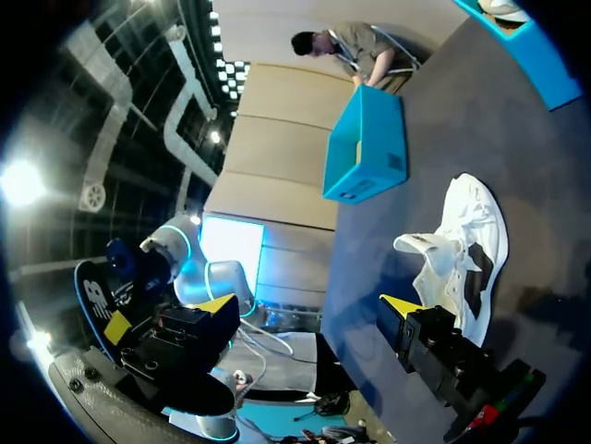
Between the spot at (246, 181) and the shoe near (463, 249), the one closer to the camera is the shoe near (463, 249).
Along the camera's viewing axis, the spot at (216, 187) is 2.08 m out.
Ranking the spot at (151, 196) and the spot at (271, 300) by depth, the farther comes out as the spot at (151, 196).
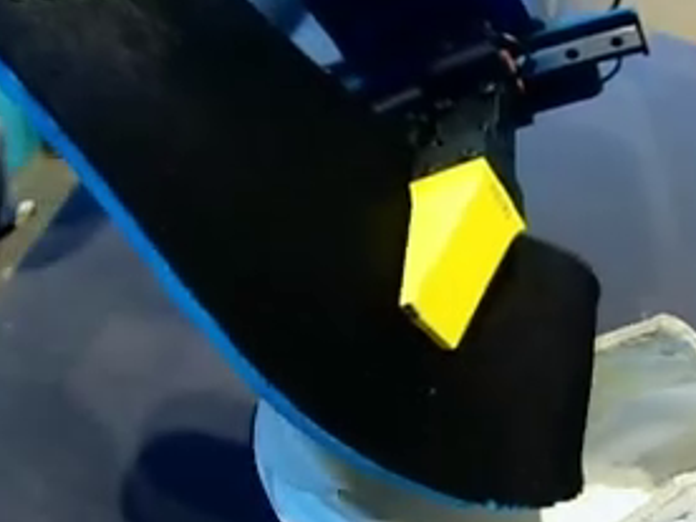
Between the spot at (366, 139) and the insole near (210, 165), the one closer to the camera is the insole near (210, 165).
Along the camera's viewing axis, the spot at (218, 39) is 0.10 m out.
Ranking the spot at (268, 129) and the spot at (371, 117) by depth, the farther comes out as the spot at (371, 117).
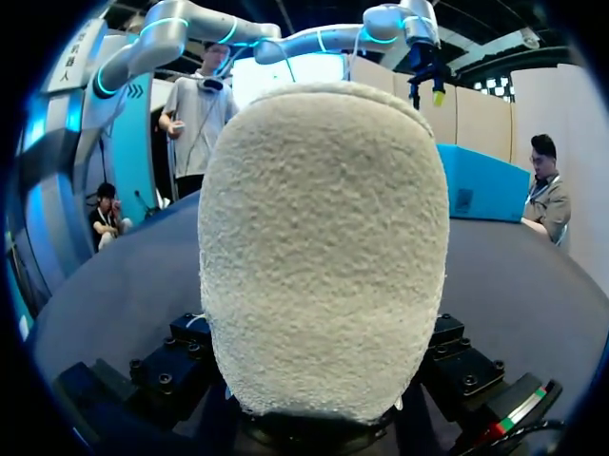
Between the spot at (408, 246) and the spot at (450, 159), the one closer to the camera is the spot at (408, 246).
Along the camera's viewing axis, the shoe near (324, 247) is 0.04 m out.
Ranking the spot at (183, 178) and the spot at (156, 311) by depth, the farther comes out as the spot at (183, 178).
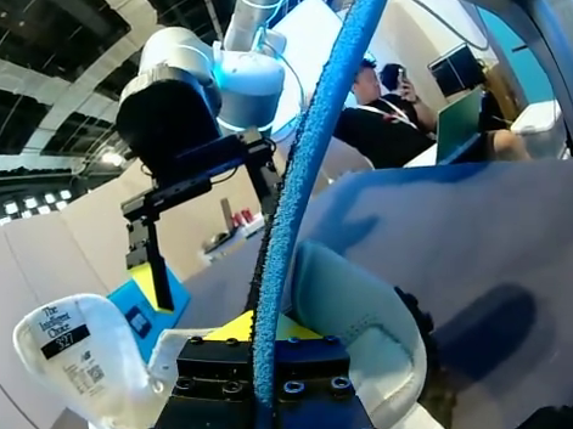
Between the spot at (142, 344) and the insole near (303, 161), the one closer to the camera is the insole near (303, 161).
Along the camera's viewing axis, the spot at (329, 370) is 0.08 m out.
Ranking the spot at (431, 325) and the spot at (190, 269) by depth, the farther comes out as the spot at (190, 269).
